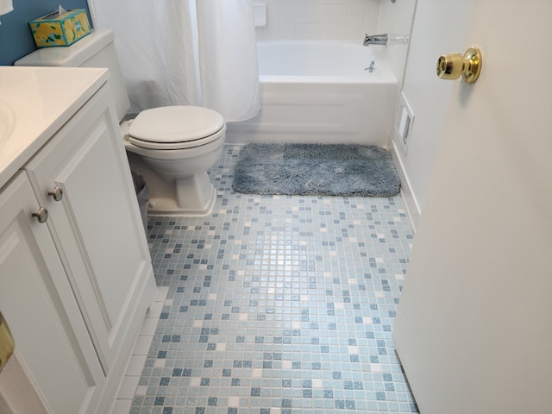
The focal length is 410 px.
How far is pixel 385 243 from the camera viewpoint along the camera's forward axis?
185cm

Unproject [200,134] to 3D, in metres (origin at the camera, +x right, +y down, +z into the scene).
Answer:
(-0.32, -0.31, 1.74)

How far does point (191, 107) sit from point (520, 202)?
158 cm

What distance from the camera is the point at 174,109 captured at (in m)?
1.92

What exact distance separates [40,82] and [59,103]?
18cm

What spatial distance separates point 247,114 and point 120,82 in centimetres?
76

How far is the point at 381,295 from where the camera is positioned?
5.30 feet

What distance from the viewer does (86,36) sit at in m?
1.63

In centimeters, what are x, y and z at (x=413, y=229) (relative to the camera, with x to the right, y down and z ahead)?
(63, 11, 191)

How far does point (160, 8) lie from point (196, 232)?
1159 mm

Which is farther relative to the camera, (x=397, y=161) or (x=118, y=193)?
(x=397, y=161)

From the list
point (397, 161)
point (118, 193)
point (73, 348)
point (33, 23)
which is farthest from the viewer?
point (397, 161)

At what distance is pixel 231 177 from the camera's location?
230 cm

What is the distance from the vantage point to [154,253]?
1.82 metres

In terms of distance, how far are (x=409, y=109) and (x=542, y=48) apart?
151cm

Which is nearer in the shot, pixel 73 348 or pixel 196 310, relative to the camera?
pixel 73 348

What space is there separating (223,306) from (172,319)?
0.63 feet

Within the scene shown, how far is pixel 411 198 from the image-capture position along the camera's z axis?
1986 mm

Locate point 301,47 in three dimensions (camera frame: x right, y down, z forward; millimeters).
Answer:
(181, -1141, 2947)

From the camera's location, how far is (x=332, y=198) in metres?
2.13

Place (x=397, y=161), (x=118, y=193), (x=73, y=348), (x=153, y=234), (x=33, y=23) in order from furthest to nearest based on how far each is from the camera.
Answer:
(x=397, y=161) > (x=153, y=234) > (x=33, y=23) > (x=118, y=193) > (x=73, y=348)

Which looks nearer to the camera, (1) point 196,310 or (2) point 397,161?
(1) point 196,310

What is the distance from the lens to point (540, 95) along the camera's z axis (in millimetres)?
617
